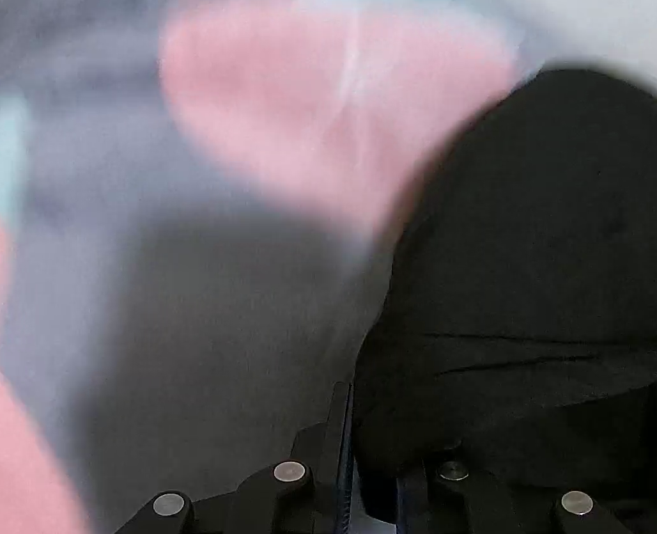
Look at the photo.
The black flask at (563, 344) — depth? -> This photo doesn't show any black flask.
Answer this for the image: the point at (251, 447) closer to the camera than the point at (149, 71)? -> Yes.
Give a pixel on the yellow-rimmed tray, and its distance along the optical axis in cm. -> I can't spot any yellow-rimmed tray.
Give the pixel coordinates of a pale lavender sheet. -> (229, 339)
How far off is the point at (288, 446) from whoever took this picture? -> 11.8 centimeters.
